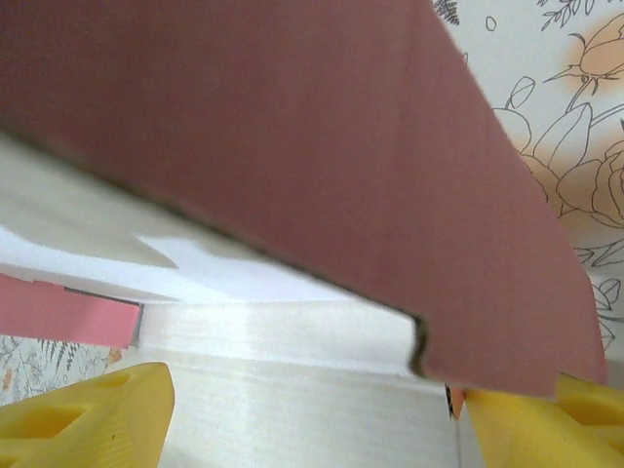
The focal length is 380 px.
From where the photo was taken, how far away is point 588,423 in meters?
0.071

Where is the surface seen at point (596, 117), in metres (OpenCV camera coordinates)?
(0.077, -0.032, 0.103)

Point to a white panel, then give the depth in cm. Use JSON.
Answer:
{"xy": [292, 409], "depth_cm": 14.7}

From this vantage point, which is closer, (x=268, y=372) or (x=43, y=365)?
(x=268, y=372)

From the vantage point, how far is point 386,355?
127 millimetres

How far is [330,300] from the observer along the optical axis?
145mm

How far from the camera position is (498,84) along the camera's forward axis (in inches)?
4.82

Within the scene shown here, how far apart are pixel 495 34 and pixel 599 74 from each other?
0.119 ft

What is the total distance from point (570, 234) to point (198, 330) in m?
0.165

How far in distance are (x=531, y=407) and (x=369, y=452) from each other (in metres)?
0.073

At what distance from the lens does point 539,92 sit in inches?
4.49

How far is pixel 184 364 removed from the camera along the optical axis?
19.5 cm

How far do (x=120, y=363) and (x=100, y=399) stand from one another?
0.193 m

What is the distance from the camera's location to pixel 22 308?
17.9 centimetres

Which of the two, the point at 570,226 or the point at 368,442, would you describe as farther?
the point at 368,442

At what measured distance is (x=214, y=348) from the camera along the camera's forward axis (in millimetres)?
183

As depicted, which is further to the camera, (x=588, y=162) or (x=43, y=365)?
(x=43, y=365)

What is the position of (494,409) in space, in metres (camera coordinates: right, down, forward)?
(0.039, 0.038, 0.081)
